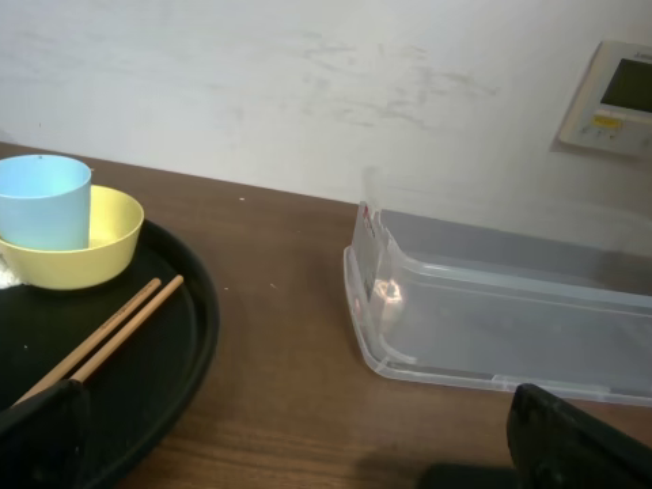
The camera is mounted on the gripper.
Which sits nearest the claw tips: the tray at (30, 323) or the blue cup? tray
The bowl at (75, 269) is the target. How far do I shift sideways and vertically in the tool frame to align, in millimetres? left 173, down 90
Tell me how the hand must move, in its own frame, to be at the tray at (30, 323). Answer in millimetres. left 197, down 117, forward 196
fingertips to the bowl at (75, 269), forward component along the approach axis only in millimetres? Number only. 229
